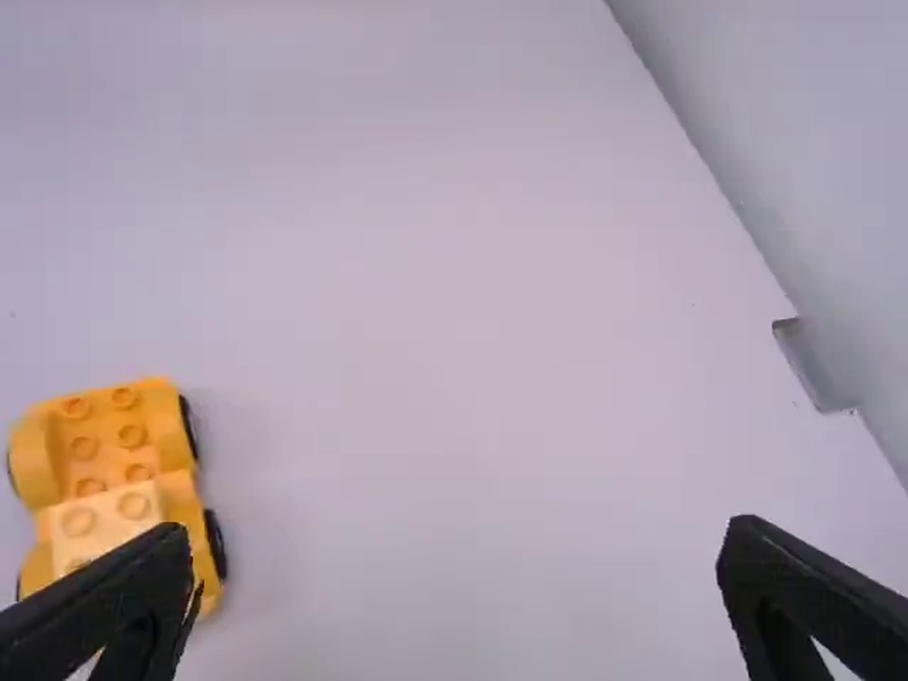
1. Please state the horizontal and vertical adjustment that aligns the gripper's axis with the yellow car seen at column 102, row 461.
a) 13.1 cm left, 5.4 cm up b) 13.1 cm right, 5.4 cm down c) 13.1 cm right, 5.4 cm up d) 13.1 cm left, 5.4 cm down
d) 13.1 cm left, 5.4 cm down
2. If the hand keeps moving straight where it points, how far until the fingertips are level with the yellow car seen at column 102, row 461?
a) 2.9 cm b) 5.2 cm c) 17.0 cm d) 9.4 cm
d) 9.4 cm
